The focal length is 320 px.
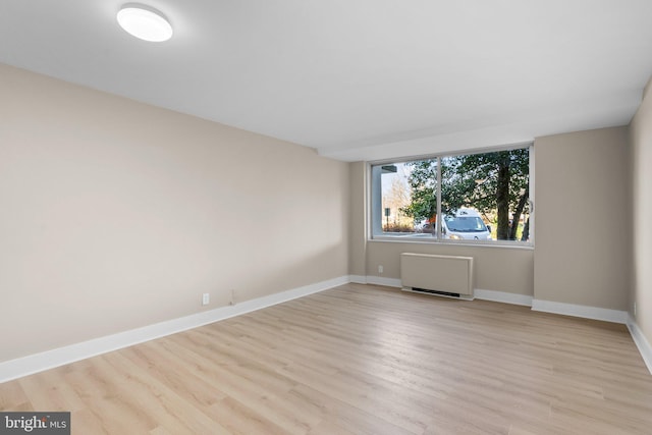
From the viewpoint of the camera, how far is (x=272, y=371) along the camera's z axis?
2607 millimetres

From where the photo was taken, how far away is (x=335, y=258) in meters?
5.91

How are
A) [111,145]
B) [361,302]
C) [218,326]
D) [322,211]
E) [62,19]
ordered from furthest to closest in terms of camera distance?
[322,211], [361,302], [218,326], [111,145], [62,19]

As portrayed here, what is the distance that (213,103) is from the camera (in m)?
3.34

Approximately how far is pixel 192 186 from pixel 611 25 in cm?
384

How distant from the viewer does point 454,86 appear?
2.91 meters

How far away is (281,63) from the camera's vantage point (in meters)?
2.49

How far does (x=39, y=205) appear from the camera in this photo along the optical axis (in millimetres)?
2650

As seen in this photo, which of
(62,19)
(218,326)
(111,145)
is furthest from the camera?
(218,326)

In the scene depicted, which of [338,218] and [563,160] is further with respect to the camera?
[338,218]

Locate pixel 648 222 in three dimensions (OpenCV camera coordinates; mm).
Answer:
(2804, 44, 2793)

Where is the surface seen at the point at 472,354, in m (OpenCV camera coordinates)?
(1.32, 1.23, 2.90)

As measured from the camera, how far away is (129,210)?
3184 millimetres

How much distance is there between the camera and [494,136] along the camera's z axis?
13.7ft

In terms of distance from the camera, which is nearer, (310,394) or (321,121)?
(310,394)

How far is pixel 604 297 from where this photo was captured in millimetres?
3830

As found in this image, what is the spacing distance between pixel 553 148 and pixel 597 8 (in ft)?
8.81

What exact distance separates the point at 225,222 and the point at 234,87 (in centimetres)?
175

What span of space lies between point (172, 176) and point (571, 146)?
4797mm

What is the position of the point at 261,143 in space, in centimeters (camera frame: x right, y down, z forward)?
(-91, -104, 451)

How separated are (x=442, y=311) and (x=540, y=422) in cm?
232

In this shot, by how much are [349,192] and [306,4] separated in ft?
14.9
